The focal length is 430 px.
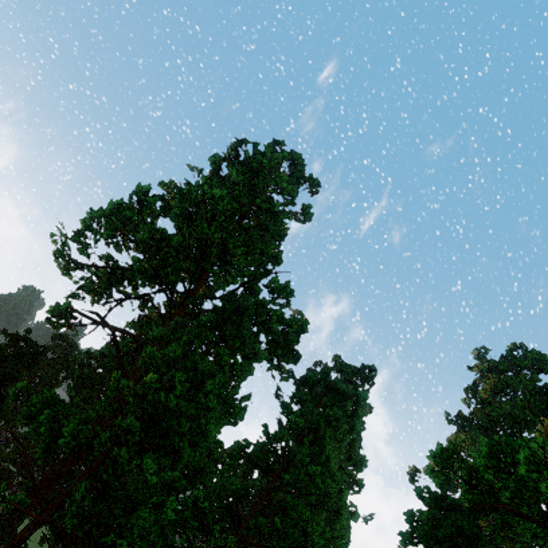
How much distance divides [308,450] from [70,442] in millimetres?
12528

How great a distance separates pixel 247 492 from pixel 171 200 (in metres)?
23.6

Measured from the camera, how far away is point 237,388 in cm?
2628

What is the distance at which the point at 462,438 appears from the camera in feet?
173

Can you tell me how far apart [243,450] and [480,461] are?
13896 millimetres

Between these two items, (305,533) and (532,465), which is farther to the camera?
(305,533)

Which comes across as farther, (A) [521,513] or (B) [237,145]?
(B) [237,145]

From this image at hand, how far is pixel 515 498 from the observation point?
553 inches

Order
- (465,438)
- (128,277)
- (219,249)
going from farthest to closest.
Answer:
(465,438) > (128,277) > (219,249)

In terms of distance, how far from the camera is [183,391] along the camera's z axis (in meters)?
22.0

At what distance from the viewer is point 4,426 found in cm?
4231

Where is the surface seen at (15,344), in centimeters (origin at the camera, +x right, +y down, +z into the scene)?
(-2460, 669, 3828)

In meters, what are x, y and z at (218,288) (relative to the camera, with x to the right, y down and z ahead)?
(-5.66, 1.49, 41.59)

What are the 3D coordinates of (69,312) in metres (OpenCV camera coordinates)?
(-15.82, 2.97, 31.55)

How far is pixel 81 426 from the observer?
1977 centimetres

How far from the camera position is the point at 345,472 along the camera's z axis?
1547 inches

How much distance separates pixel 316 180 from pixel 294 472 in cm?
3341

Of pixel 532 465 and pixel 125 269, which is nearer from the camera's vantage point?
pixel 532 465

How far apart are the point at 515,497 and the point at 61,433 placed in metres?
19.9

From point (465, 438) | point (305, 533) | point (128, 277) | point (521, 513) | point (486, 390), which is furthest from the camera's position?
point (486, 390)

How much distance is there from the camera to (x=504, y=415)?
52.1m

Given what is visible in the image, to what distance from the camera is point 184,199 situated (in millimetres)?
30272

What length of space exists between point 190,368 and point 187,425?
11.9 ft
